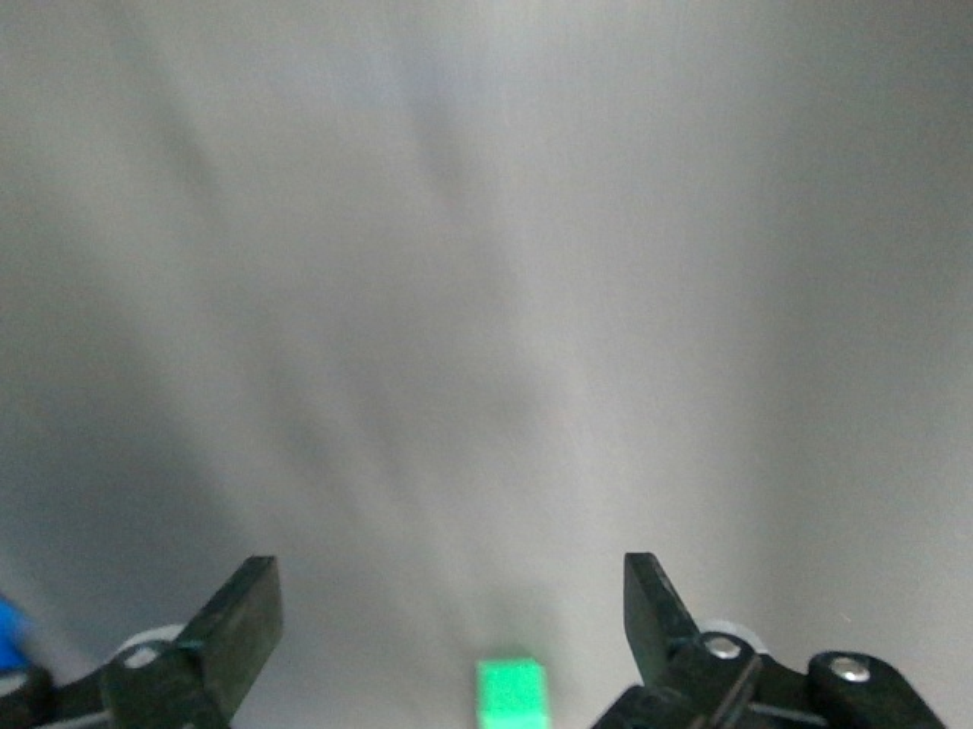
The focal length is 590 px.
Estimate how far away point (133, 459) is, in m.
0.284
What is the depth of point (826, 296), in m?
0.259
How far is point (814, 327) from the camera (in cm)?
26.5
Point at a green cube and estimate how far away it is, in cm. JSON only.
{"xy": [513, 691], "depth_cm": 34.1}
